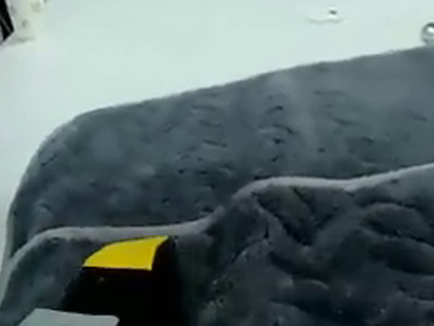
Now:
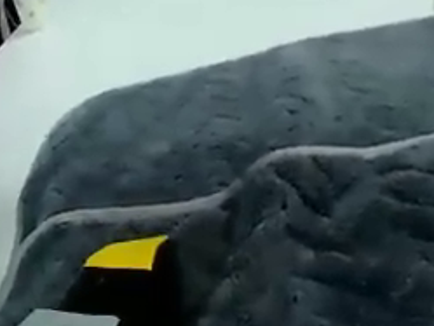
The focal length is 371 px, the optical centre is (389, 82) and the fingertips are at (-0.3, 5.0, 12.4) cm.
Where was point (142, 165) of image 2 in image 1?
[130, 186]
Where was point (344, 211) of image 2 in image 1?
[326, 240]
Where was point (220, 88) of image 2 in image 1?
[206, 113]
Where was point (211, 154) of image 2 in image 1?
[198, 179]
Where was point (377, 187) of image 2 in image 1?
[357, 219]
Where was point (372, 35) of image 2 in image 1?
[358, 66]
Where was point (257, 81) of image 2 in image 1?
[243, 108]
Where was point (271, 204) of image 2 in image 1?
[254, 232]
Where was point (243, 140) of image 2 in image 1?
[227, 167]
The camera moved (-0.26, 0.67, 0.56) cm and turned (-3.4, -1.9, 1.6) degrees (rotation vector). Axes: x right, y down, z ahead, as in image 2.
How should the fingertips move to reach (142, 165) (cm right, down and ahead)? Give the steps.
Same point in image 1: (130, 186)
Lens distortion: too large to triangulate
Estimated depth ~ 15.0 cm
Right of the camera ~ -12.2 cm
Down from the camera ~ 4.1 cm
From the fingertips = (right, down, depth) - fingertips = (-12.2, 4.1, 15.0) - (-0.3, 5.0, 12.4) = (-11.9, -0.9, 2.6) cm
Between the fingers? no
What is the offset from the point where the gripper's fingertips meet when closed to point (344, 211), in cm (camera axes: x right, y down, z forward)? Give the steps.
Same point in image 1: (326, 240)
Lens distortion: too large to triangulate
Estimated depth ~ 14.0 cm
Right of the camera ~ -1.8 cm
Down from the camera ~ 5.1 cm
From the fingertips = (right, down, depth) - fingertips = (-1.8, 5.1, 14.0) - (-0.3, 5.0, 12.4) = (-1.5, 0.1, 1.6) cm
Between the fingers? no
